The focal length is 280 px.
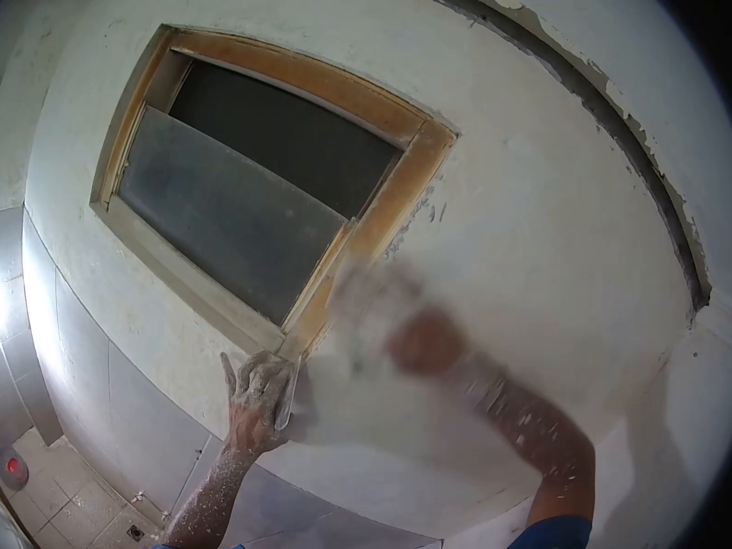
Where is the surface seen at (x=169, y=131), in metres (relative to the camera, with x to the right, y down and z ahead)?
(-0.280, -0.217, 0.302)

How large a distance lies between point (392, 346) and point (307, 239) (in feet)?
0.511

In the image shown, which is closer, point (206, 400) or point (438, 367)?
point (438, 367)

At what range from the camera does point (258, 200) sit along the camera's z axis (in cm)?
31.6

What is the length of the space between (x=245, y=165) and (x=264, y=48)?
0.539ft

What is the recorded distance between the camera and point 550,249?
266 mm

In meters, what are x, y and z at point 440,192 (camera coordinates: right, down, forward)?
(0.075, -0.081, 0.266)

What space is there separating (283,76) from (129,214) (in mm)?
340

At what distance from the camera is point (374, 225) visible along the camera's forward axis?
0.996 feet

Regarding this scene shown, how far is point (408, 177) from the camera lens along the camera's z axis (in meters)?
0.286

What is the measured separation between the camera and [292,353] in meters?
0.366

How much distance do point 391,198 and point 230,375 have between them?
30.1 centimetres

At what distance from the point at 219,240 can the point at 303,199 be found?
0.130m

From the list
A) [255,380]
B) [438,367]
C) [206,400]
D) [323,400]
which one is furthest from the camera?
[206,400]

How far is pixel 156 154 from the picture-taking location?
1.021ft

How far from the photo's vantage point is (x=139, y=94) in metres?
0.279

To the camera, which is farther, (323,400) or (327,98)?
(323,400)

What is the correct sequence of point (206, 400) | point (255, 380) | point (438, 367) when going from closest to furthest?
point (438, 367)
point (255, 380)
point (206, 400)

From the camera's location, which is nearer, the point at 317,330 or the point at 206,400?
the point at 317,330

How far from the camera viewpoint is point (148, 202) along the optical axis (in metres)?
0.331

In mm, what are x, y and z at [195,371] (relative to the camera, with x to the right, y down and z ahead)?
(-266, 154, 368)

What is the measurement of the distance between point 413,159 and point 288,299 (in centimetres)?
22.6

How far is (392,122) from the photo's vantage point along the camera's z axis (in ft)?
0.886
